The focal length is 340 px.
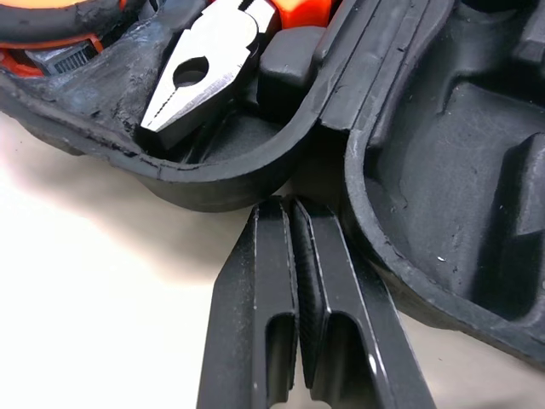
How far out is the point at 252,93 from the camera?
94mm

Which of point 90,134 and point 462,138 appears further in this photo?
point 462,138

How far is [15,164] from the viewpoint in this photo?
11.7cm

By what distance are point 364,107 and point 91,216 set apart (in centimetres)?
8.9

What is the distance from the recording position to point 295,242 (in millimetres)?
75

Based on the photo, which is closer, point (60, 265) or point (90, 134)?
point (90, 134)

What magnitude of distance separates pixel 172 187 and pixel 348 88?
46mm

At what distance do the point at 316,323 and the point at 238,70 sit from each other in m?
0.064

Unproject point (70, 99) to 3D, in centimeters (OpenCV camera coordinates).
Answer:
(-4.9, -2.5, 8.1)

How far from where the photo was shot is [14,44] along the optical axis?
0.086 meters

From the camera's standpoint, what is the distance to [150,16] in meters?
0.098

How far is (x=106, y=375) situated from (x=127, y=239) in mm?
38

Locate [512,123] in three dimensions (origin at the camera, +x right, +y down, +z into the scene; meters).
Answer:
(0.077, -0.025, 0.108)

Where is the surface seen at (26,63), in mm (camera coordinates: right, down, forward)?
(-67, -37, 90)

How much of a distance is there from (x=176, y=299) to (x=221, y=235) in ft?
0.074

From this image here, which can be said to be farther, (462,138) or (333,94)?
(462,138)

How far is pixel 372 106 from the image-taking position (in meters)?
0.077

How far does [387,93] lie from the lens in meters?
0.079

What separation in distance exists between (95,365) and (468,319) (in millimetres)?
92

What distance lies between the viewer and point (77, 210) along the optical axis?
0.357 feet

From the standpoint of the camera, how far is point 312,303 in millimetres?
62
